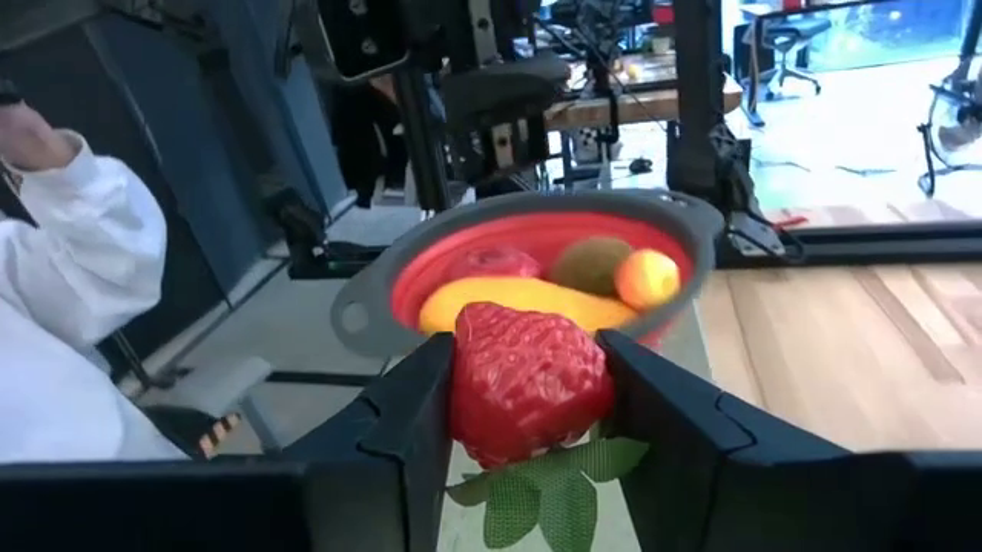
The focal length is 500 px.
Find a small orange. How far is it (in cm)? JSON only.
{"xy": [648, 276], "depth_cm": 23.7}
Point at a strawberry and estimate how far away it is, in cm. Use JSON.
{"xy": [527, 377], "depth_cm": 9.0}
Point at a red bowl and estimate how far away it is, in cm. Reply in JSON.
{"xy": [674, 230], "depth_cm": 31.2}
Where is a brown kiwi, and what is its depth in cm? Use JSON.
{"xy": [591, 262], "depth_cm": 29.1}
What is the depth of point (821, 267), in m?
0.61
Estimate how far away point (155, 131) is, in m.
2.29
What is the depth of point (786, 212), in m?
0.73
